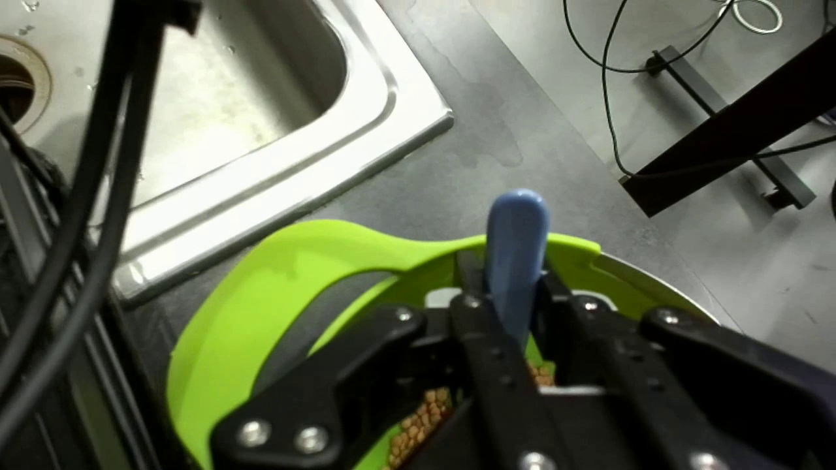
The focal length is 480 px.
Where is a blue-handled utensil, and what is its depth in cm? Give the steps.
Position in the image: (518, 251)
Endpoints: (485, 263), (542, 272)
Apparent span = √((542 − 485)² + (272 − 263)²) = 58 px
True span ≈ 1.8 cm
Distance from the camera = focal length × true span / apparent span = 480 × 1.8 / 58 = 14.9 cm
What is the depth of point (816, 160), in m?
1.498
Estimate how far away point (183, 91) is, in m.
0.406
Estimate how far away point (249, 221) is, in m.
0.244
